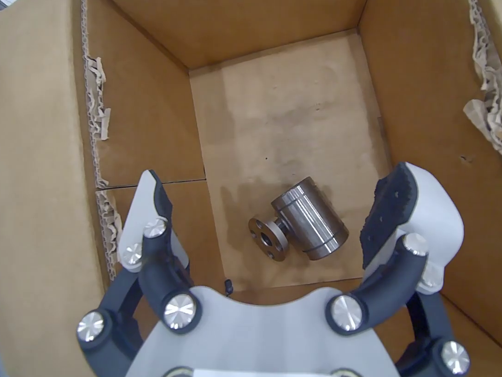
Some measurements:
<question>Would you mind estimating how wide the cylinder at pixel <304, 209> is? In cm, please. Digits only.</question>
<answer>4.6</answer>
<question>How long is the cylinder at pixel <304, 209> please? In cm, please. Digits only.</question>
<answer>7.2</answer>
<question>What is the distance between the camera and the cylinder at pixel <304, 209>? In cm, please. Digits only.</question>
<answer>21.3</answer>
